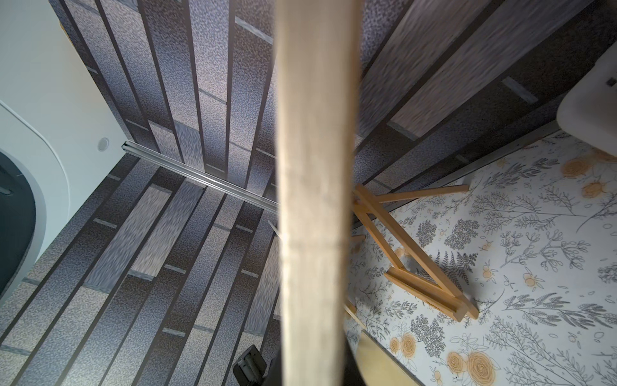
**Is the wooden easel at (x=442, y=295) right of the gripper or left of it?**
right

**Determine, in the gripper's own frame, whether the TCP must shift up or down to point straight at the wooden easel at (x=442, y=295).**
down

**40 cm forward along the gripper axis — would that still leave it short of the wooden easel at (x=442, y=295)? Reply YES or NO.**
NO

